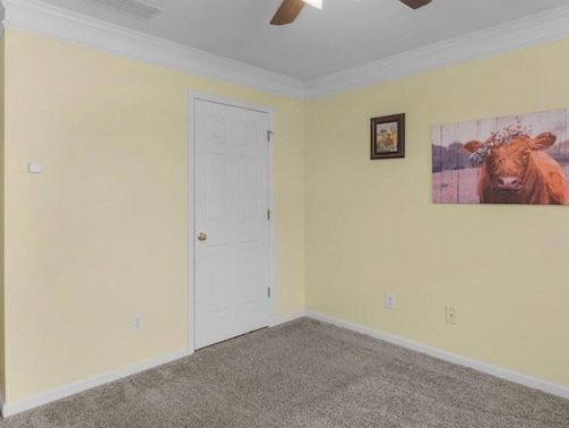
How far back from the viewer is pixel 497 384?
2774 millimetres

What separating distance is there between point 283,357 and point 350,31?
248 cm

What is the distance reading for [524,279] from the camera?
277cm

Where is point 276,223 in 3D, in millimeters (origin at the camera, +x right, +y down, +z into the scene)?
(-86, 92, 3861)

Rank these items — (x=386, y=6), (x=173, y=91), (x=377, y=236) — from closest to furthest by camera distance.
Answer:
(x=386, y=6), (x=173, y=91), (x=377, y=236)

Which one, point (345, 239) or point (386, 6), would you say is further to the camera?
point (345, 239)

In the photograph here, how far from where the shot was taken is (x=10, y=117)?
2.18m

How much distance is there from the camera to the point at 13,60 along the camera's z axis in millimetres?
2165

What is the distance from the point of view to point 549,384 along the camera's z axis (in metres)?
2.68

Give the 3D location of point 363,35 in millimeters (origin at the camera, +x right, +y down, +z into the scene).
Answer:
(565, -1288, 2835)

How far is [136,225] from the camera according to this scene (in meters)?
2.76

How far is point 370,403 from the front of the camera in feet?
8.12

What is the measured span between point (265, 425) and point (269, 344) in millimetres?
1135

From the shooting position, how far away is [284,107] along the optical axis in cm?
388

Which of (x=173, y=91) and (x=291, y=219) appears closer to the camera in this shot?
(x=173, y=91)

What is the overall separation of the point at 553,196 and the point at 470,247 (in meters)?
0.62

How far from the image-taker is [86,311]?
2.52 metres

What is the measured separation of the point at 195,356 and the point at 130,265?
3.00 ft

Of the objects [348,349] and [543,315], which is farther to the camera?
[348,349]

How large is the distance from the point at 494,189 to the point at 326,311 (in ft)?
6.26

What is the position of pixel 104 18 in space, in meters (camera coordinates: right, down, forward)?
(-1.17, -1.27, 2.41)

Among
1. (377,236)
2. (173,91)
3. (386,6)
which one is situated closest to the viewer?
(386,6)

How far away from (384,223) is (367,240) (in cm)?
23
